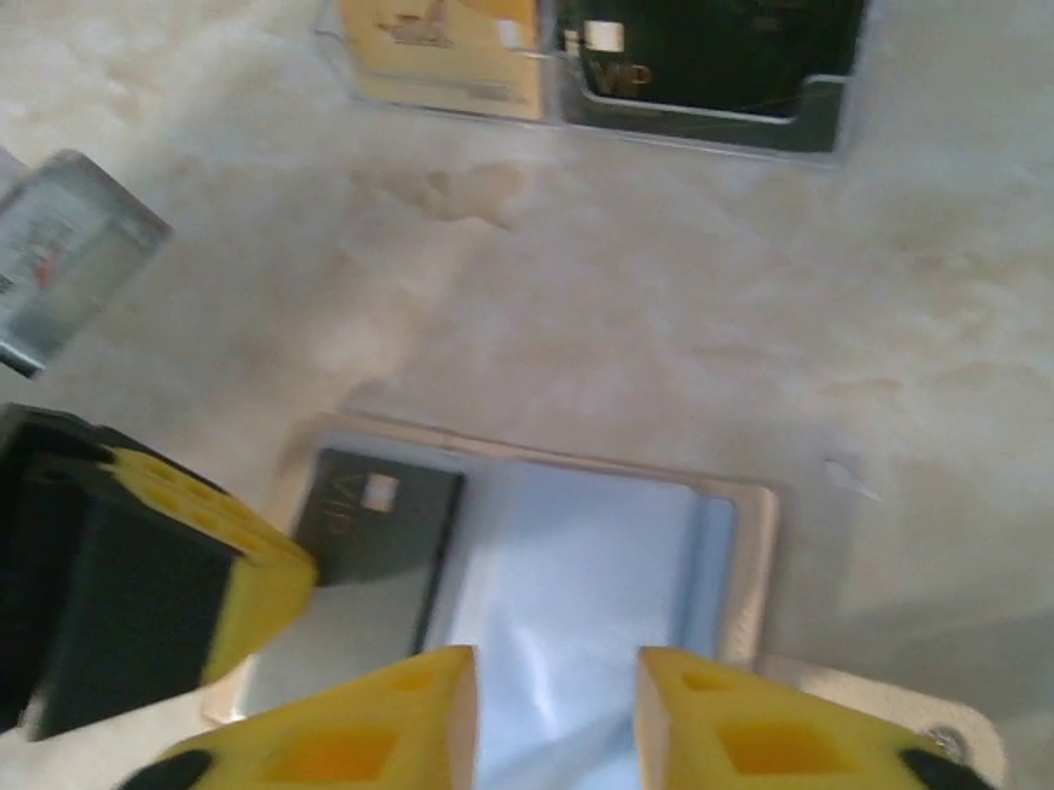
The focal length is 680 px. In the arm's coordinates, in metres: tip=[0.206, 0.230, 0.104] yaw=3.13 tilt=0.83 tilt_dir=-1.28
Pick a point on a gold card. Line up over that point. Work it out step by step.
Gold card: pixel (460, 56)
Where the gripper would land: (669, 670)
Gap right in the picture ≈ -0.059 m
Gap up in the picture ≈ 0.208 m
Picture right, in the arm's axes = (cos(yaw), sin(yaw)) = (cos(3.13), sin(3.13)) = (-1.000, 0.012)
Picture up, in the arm's axes = (-sin(yaw), cos(yaw)) = (-0.012, -1.000)
Move = gap right * picture right + gap up * picture up = -0.059 * (-1.000, 0.012) + 0.208 * (-0.012, -1.000) = (0.057, -0.209) m
Goal = tip + move = (0.206, 0.230) + (0.057, -0.209) = (0.263, 0.021) m
Distance to move = sqrt(0.057^2 + (-0.209)^2) = 0.217 m
Lined up before the move (within 0.02 m)? 0.217 >= 0.02, so no
